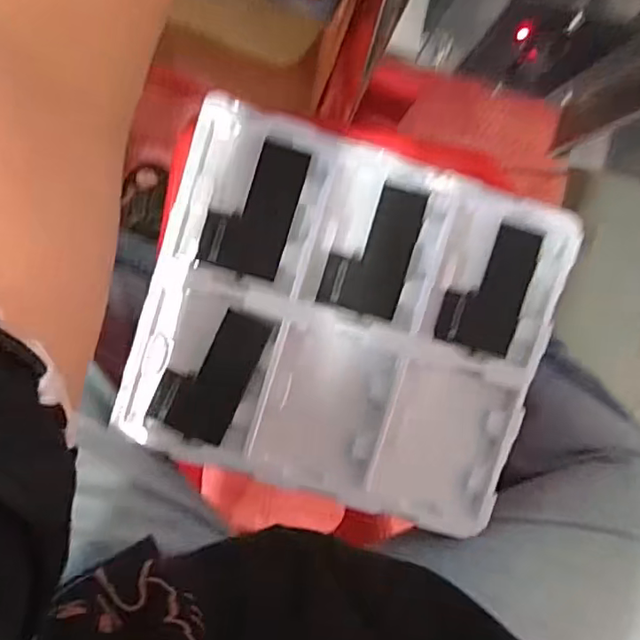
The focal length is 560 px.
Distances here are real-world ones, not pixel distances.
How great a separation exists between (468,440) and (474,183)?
21.4 centimetres

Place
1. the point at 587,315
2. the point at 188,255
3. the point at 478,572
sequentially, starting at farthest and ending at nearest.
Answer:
1. the point at 587,315
2. the point at 478,572
3. the point at 188,255

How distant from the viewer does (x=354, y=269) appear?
44.9 centimetres

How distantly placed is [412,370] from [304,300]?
0.11 metres

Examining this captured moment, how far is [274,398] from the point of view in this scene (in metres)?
0.45

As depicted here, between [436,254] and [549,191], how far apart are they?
2.058ft

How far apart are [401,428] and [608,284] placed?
0.73 metres

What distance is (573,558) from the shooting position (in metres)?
0.47

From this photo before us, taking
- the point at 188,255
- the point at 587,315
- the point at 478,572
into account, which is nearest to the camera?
the point at 188,255

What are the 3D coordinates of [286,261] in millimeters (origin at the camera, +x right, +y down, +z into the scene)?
(-27, -47, 444)

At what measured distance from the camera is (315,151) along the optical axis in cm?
43.9

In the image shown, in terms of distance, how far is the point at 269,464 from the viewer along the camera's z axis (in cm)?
45.3

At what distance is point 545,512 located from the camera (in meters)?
0.50

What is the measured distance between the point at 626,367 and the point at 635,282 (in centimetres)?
16.7

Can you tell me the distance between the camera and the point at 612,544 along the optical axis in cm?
46.9

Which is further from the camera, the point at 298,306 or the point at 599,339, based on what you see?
the point at 599,339

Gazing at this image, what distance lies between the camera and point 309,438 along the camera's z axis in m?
0.46

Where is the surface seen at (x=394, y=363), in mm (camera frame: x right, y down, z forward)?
(61, 36, 454)

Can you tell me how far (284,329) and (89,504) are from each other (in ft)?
0.63

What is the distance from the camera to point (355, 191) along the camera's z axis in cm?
44.3

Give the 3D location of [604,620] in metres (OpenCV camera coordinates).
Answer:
(0.229, 0.241, 0.447)

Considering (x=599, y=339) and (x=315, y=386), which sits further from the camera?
(x=599, y=339)

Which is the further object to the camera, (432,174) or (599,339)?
(599,339)
